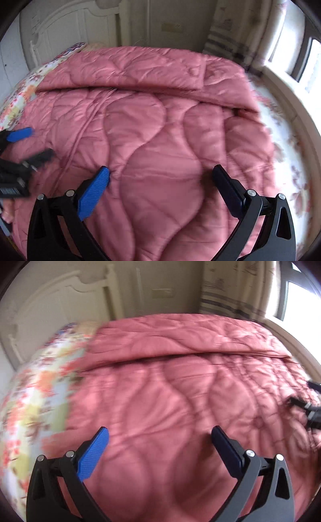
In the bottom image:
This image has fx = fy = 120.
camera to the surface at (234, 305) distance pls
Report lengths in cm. 53.1 centimetres
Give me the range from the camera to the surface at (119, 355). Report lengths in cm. 16.3 centimetres
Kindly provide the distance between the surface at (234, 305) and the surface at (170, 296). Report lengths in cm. 56.1 centimetres
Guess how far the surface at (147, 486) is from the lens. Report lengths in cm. 8.2 centimetres
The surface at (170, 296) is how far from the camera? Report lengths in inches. 32.6 inches
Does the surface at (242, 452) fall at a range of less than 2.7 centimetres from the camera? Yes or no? no
